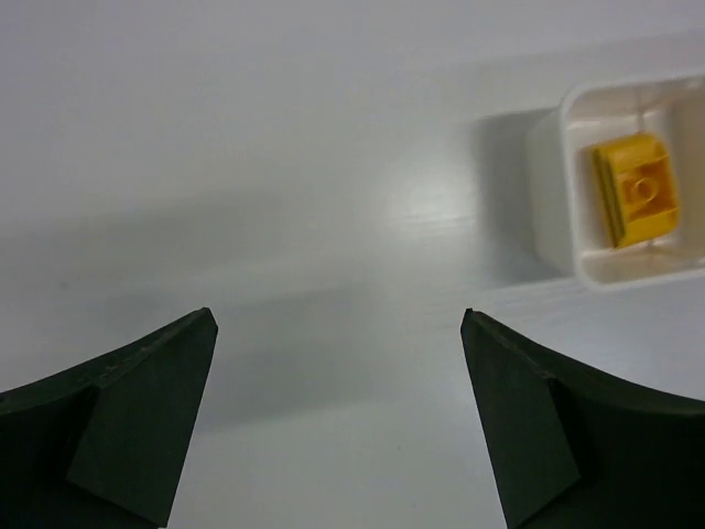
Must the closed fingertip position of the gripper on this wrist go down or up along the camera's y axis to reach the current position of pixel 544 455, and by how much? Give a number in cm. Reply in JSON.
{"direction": "down", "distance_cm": 1.9}

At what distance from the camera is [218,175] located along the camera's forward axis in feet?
0.801

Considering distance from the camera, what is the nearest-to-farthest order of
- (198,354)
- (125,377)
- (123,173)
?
(125,377) < (198,354) < (123,173)

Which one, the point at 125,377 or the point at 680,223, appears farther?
the point at 680,223

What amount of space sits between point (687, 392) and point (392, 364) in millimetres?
193

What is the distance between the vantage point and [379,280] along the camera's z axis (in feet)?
0.838

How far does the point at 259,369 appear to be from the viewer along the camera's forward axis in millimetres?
256

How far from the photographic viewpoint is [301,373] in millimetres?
258

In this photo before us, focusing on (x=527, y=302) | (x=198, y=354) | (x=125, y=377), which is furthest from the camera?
(x=527, y=302)

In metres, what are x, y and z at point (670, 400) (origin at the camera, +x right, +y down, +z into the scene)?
(0.050, 0.022, 0.068)

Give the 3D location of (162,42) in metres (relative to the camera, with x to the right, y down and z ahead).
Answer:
(-0.107, -0.123, 0.235)

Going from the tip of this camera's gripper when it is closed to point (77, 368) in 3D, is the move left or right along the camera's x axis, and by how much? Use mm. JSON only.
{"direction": "left", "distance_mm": 55}

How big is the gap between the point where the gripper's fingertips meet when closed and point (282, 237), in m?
0.112

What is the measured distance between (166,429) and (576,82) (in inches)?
10.77

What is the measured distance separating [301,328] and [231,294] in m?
0.045

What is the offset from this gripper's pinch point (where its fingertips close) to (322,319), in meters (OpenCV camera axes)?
(-0.014, 0.013, 0.106)

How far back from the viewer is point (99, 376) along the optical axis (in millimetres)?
88

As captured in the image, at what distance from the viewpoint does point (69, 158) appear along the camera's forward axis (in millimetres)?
238

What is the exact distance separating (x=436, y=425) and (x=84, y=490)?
220 millimetres

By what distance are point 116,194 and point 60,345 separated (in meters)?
0.094

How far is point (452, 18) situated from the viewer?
0.245 meters

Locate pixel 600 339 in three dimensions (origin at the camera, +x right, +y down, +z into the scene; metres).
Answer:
(0.153, 0.047, 0.268)

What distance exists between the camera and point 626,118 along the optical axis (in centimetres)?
25.2

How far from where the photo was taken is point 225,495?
0.262 meters

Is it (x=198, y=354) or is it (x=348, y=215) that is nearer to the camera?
(x=198, y=354)

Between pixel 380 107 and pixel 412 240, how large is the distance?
0.079m

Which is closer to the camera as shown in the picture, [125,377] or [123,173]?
[125,377]
